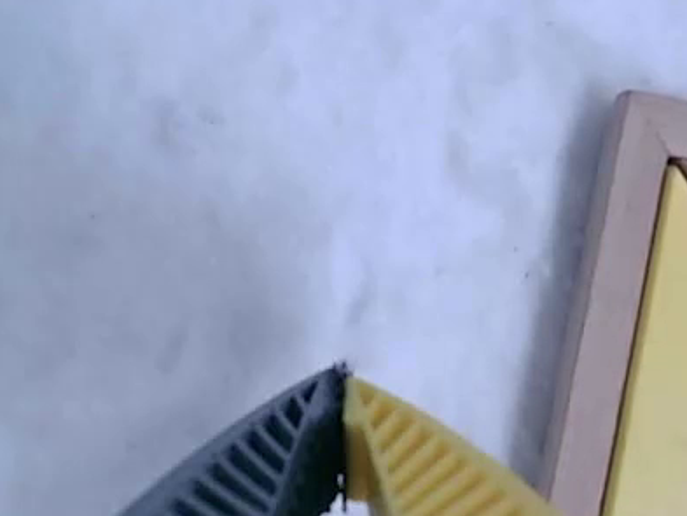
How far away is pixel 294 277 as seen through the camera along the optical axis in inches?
5.18

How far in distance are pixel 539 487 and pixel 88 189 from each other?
89 mm

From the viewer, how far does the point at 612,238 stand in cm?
12.5

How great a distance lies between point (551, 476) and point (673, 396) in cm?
2.3

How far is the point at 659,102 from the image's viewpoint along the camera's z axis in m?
0.125

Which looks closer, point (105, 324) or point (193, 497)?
point (193, 497)

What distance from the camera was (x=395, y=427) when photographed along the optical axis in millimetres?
114

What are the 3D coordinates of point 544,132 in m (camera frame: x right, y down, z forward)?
(0.033, -0.021, 0.131)

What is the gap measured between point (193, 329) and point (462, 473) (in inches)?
2.03

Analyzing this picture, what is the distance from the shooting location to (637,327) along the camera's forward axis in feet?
0.417

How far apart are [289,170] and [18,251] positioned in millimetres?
46

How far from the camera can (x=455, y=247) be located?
0.432 ft

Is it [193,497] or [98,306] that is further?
[98,306]

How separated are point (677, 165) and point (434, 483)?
0.210 feet

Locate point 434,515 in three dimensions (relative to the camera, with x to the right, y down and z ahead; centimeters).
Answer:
(1.1, 3.2, 9.8)

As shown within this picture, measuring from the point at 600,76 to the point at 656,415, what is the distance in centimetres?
5.6

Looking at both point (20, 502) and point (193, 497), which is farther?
point (20, 502)

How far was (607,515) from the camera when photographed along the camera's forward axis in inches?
5.03

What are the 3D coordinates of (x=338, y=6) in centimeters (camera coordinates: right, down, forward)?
(-0.1, -4.1, 12.8)

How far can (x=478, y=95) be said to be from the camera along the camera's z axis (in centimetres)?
13.0

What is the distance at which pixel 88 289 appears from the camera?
13.1 centimetres
